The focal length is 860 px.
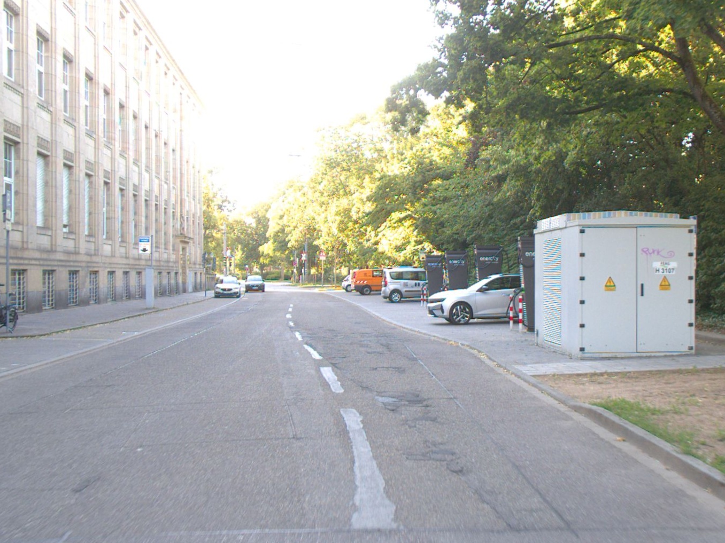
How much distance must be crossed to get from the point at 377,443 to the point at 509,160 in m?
22.5

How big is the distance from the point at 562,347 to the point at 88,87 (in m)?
30.4

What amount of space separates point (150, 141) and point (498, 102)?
113 feet

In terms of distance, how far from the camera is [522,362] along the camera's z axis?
14425 millimetres

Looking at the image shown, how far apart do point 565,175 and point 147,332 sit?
14859 mm

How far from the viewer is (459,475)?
6.58 m

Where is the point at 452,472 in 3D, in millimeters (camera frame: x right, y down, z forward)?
(690, 1478, 6633)

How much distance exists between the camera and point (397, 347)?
17978 mm

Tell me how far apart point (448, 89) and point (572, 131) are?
25.1ft

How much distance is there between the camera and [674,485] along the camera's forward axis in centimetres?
625

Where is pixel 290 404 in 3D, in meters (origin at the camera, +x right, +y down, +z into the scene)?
(-0.84, 1.47, 10.01)

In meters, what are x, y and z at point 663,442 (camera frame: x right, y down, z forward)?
(2.57, 1.40, 7.28)

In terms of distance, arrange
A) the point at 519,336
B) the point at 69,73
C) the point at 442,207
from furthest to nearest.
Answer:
the point at 442,207 > the point at 69,73 > the point at 519,336

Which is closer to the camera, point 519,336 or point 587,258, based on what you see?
point 587,258

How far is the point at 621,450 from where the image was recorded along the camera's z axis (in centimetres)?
742

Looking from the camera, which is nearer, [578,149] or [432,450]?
[432,450]

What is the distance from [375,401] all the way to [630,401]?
2.93m

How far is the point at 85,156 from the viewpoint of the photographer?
38247mm

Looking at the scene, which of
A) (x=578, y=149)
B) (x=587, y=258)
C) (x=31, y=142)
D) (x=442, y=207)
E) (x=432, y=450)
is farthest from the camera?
(x=442, y=207)

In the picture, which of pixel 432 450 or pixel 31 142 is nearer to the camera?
pixel 432 450

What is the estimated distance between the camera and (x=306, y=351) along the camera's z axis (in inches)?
666

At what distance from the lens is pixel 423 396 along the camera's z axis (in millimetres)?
10640

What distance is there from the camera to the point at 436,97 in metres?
18.8
